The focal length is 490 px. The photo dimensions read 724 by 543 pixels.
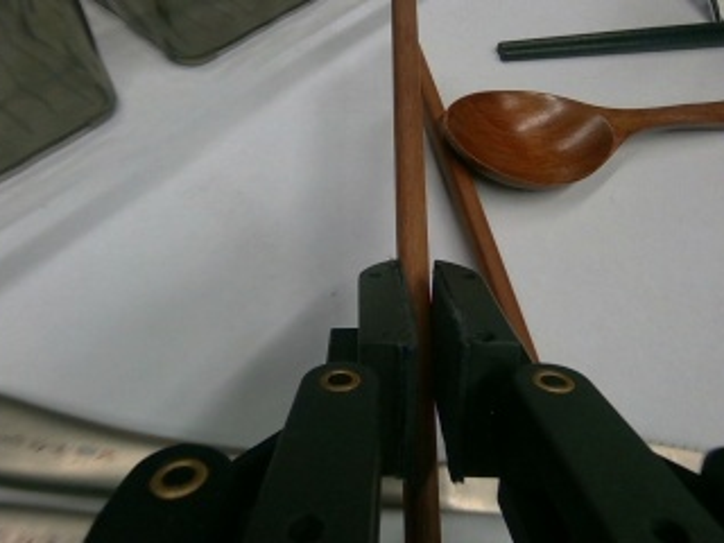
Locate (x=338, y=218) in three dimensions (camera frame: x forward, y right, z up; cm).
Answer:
(15.5, -0.7, 1.7)

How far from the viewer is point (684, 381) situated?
13.9cm

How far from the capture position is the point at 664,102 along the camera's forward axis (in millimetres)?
200

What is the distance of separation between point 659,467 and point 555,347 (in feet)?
0.294

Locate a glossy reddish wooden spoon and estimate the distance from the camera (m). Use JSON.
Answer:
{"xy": [539, 136], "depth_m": 0.165}

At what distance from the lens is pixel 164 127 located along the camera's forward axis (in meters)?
0.165

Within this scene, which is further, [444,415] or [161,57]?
[161,57]

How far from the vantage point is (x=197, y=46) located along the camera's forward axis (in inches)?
6.94

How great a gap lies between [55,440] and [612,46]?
24.6 centimetres

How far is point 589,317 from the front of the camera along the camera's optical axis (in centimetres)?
14.6

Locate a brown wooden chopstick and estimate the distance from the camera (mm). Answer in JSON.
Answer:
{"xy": [410, 136], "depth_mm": 115}

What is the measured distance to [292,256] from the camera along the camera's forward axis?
0.480 ft

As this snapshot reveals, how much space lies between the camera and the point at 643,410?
133 mm

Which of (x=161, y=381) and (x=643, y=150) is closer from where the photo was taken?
(x=161, y=381)

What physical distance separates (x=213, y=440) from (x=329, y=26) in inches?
6.45

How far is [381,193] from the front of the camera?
6.34 inches

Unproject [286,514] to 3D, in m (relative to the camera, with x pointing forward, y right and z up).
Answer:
(0.049, -0.008, -0.024)

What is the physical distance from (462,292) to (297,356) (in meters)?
0.058
